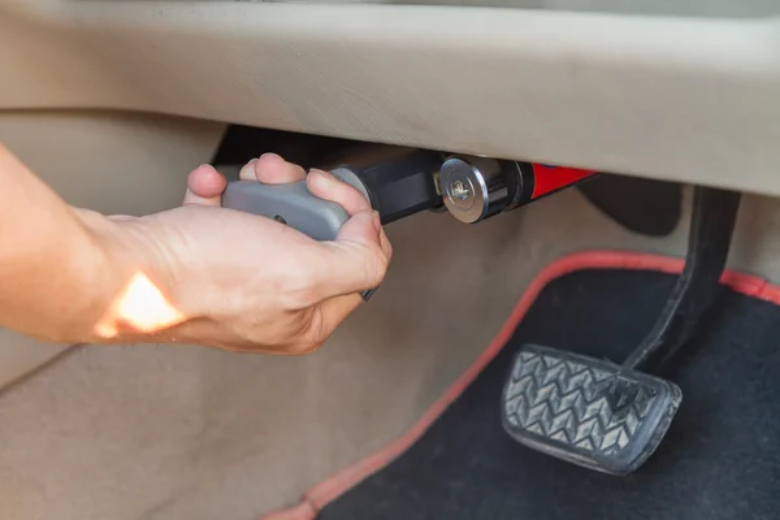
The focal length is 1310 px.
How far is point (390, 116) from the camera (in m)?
0.644
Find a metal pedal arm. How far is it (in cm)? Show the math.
Pixel: (692, 277)
Edge pixels: (645, 371), (729, 191)
Size in pixels = sqrt((729 - 645)^2 + (371 - 191)^2) = 199 px
Physical size ≈ 13.9 cm
Distance = focal length * physical size / size in pixels = 1310 * 13.9 / 199 = 91.5 cm
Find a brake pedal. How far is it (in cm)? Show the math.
Pixel: (611, 390)
Edge pixels: (549, 453), (739, 195)
Size in pixels = sqrt((739 - 549)^2 + (453 - 195)^2) = 320 px
Physical size ≈ 21.9 cm
Distance = focal length * physical size / size in pixels = 1310 * 21.9 / 320 = 89.7 cm
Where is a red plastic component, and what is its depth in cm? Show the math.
Pixel: (555, 178)
Edge pixels: (533, 182), (596, 172)
Size in pixels = sqrt((596 - 533)^2 + (182 - 172)^2) = 64 px
Physical size ≈ 3.5 cm
Distance = focal length * physical size / size in pixels = 1310 * 3.5 / 64 = 71.6 cm
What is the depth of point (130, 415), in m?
0.890
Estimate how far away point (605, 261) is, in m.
1.072
